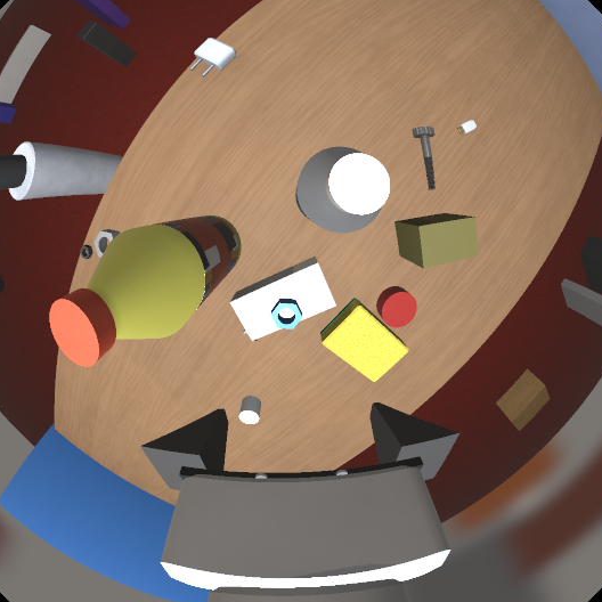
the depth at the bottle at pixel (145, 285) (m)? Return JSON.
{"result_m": 0.105}
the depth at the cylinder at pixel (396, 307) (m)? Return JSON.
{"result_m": 0.272}
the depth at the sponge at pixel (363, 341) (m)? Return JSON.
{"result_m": 0.279}
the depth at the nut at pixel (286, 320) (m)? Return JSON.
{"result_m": 0.251}
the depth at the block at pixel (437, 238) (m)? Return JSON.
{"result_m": 0.208}
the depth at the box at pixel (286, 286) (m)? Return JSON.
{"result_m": 0.245}
